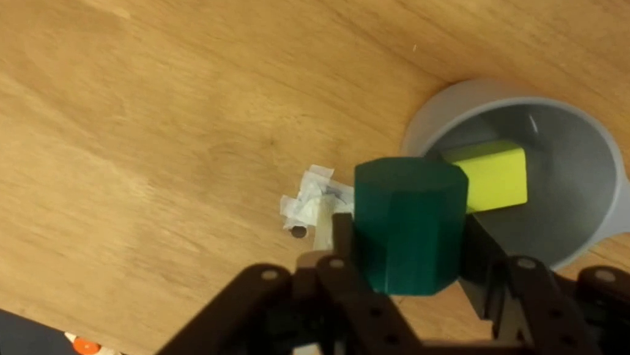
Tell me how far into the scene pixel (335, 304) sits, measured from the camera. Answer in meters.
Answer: It's 0.103 meters away.
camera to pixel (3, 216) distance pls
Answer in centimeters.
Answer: Approximately 27.0 centimeters.
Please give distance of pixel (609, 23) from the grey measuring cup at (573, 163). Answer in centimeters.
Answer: I get 6.8 centimeters.
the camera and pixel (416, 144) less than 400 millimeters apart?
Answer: Yep.
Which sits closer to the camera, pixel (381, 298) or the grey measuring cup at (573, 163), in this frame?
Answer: Pixel (381, 298), by the look of it.
